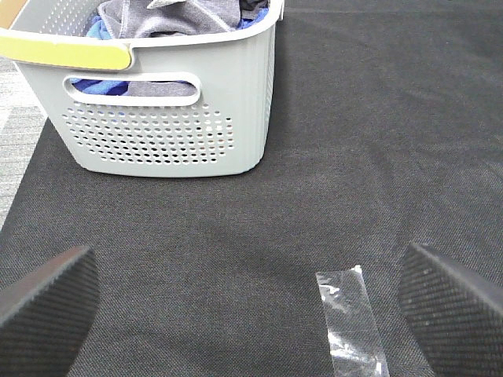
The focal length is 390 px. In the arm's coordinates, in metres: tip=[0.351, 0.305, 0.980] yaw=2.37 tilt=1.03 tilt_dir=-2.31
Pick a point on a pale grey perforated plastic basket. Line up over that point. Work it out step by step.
Pale grey perforated plastic basket: at (166, 133)
Where the gripper would land: below the picture
Offset right in the picture ≈ -0.087 m
Offset up in the picture ≈ 0.220 m
Picture right, in the arm's axes = (cos(yaw), sin(yaw)) = (cos(2.37), sin(2.37)) = (-0.717, 0.697)
Picture up, in the arm's axes = (-sin(yaw), cos(yaw)) = (-0.697, -0.717)
Move = offset right * picture right + offset up * picture up = -0.087 * (-0.717, 0.697) + 0.220 * (-0.697, -0.717) = (-0.091, -0.218) m
Goal = tip + move = (0.351, 0.305) + (-0.091, -0.218) = (0.260, 0.087) m
Length of the move = sqrt((-0.091)^2 + (-0.218)^2) = 0.236 m
Lined up before the move (within 0.02 m)? 0.236 >= 0.02, so no
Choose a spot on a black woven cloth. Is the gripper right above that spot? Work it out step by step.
Black woven cloth: at (377, 118)
Where the gripper would land: below the picture
Offset right in the picture ≈ 0.163 m
Offset up in the picture ≈ 0.323 m
Picture right, in the arm's axes = (cos(yaw), sin(yaw)) = (cos(2.37), sin(2.37)) = (-0.717, 0.697)
Picture up, in the arm's axes = (-sin(yaw), cos(yaw)) = (-0.697, -0.717)
Move = offset right * picture right + offset up * picture up = 0.163 * (-0.717, 0.697) + 0.323 * (-0.697, -0.717) = (-0.342, -0.118) m
Goal = tip + move = (0.351, 0.305) + (-0.342, -0.118) = (0.009, 0.187) m
Length of the move = sqrt((-0.342)^2 + (-0.118)^2) = 0.362 m
Lined up (within 0.02 m)? 0.362 >= 0.02, so no
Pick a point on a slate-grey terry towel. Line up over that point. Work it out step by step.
Slate-grey terry towel: at (169, 16)
Where the gripper would land: below the picture
Offset right in the picture ≈ -0.096 m
Offset up in the picture ≈ 0.373 m
Picture right, in the arm's axes = (cos(yaw), sin(yaw)) = (cos(2.37), sin(2.37)) = (-0.717, 0.697)
Picture up, in the arm's axes = (-sin(yaw), cos(yaw)) = (-0.697, -0.717)
Move = offset right * picture right + offset up * picture up = -0.096 * (-0.717, 0.697) + 0.373 * (-0.697, -0.717) = (-0.191, -0.334) m
Goal = tip + move = (0.351, 0.305) + (-0.191, -0.334) = (0.160, -0.029) m
Length of the move = sqrt((-0.191)^2 + (-0.334)^2) = 0.385 m
Lined up before the move (within 0.02 m)? 0.385 >= 0.02, so no
